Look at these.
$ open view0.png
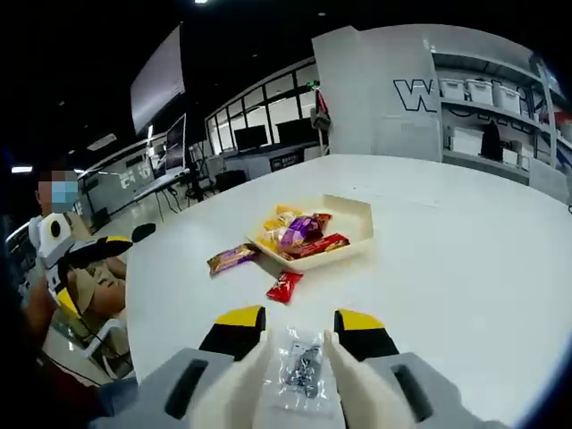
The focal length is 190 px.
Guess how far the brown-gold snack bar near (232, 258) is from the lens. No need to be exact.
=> 275 millimetres.
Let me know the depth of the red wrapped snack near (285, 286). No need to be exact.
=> 212 millimetres.
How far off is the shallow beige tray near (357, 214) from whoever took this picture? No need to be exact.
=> 339 millimetres.
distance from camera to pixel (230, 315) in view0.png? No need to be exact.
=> 87 millimetres.
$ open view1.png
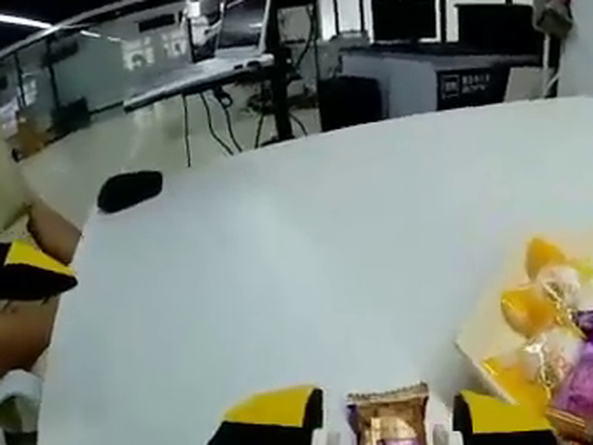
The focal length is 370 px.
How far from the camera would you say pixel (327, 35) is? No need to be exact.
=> 5095 millimetres.
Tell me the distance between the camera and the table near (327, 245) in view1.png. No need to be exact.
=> 307 millimetres.
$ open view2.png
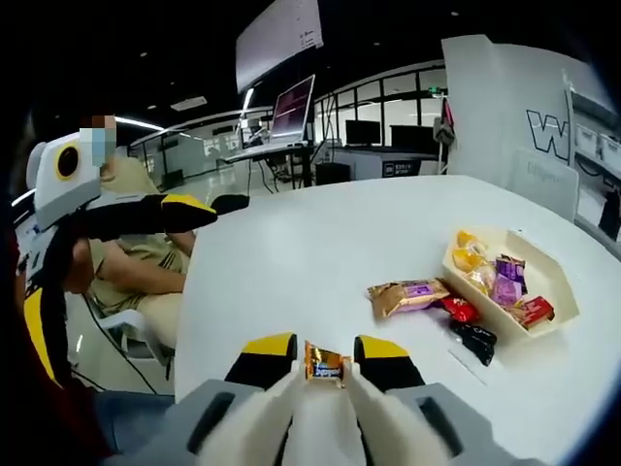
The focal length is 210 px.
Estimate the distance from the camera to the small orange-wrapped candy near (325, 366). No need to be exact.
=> 109 millimetres.
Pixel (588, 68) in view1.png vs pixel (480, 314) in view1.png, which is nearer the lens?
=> Pixel (480, 314) in view1.png.
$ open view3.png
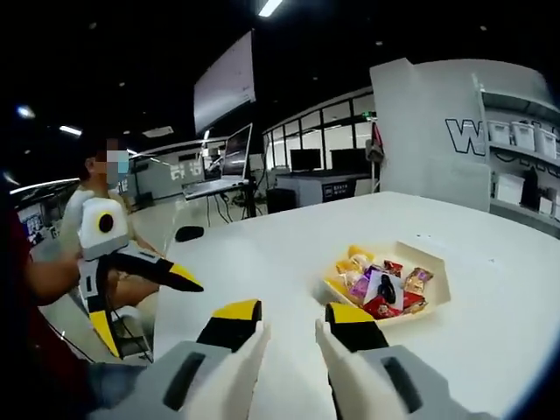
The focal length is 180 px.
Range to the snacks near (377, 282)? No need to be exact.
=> 225 millimetres.
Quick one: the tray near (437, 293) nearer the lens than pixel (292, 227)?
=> Yes.
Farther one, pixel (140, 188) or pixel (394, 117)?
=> Pixel (140, 188).
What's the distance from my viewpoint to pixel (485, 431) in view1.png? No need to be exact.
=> 70 millimetres.
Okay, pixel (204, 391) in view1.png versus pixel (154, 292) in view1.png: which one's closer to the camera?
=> Pixel (204, 391) in view1.png.
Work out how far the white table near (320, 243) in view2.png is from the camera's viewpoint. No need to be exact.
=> 290 millimetres.
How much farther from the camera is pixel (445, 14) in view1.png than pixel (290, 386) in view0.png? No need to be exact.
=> 3357 millimetres.
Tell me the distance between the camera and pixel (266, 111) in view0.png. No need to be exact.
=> 3848 millimetres.
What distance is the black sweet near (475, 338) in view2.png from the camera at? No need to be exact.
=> 120 millimetres.
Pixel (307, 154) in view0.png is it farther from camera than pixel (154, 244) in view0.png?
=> Yes.
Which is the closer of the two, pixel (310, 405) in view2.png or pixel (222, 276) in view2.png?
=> Pixel (310, 405) in view2.png.
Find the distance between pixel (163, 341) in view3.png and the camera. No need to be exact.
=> 160 millimetres.
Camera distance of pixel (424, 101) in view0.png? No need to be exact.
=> 1604 millimetres.
